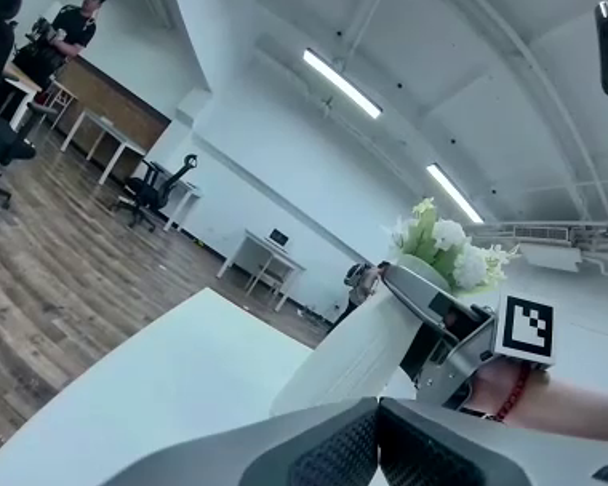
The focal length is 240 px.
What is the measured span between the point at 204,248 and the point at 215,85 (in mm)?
2713

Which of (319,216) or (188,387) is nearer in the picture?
(188,387)

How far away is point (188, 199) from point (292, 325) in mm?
2451

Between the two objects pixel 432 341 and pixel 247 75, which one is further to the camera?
pixel 247 75

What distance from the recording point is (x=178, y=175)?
314.5cm

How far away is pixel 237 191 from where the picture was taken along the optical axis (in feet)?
13.84

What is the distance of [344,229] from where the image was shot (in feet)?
14.15

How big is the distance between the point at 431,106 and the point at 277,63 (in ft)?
8.62

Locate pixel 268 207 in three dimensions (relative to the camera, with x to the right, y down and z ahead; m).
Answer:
(-0.618, -0.613, 4.258)

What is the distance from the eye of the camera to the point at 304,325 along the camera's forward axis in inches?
139.11

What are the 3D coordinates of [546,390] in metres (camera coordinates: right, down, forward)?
(0.212, 0.134, 0.120)

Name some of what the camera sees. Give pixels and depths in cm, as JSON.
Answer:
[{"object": "vase", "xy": [352, 354], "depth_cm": 21.0}]

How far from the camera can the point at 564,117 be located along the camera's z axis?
4.668 ft

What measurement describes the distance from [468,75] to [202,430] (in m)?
3.37

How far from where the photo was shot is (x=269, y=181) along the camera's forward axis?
4.22m

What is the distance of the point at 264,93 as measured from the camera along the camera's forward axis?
13.551 feet

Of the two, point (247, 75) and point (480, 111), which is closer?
point (480, 111)

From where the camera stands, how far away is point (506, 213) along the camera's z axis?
3.18 meters
